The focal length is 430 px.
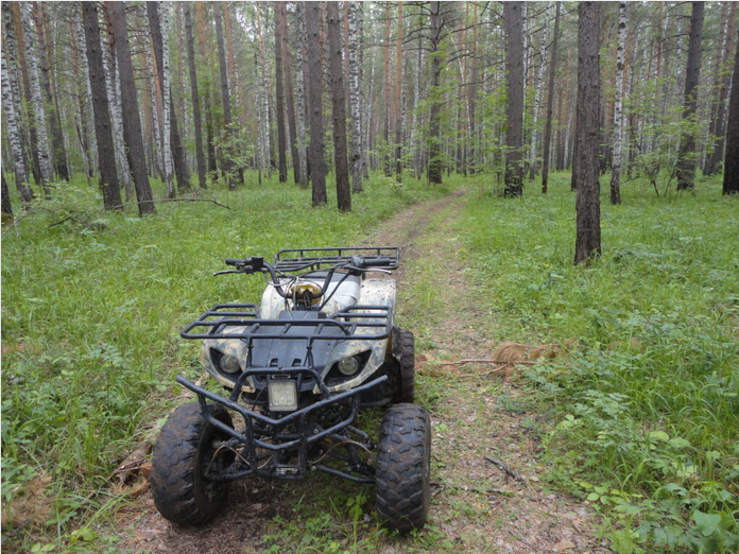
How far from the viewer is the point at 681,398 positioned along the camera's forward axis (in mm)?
3213

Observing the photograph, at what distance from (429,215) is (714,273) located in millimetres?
9246

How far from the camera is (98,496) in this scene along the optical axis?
9.14 ft

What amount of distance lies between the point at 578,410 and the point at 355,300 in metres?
1.86

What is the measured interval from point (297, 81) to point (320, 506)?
23976 millimetres

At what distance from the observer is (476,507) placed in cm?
270

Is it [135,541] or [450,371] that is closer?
[135,541]

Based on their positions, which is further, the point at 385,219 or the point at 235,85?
the point at 235,85

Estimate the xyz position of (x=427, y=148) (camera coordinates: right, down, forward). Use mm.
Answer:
(2879, -6419, 21547)

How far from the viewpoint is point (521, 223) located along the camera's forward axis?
1103 centimetres

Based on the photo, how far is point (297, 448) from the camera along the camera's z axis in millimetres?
2256

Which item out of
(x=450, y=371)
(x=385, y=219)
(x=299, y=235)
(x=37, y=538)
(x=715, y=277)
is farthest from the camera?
(x=385, y=219)

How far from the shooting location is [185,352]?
461 cm

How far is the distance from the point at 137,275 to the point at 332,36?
9.67 m

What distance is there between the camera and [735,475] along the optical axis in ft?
7.97

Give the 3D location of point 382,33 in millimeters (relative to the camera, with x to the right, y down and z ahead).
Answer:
(1063, -19520, 34688)

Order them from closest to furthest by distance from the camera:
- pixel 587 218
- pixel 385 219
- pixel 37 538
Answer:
pixel 37 538 < pixel 587 218 < pixel 385 219

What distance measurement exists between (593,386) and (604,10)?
29961 millimetres

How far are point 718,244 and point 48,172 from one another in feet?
65.3

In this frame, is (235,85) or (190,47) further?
(235,85)

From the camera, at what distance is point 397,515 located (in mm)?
2311

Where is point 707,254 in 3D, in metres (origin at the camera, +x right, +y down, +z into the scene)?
(5.38, -0.36, 6.89)

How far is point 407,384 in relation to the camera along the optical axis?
3.52 meters
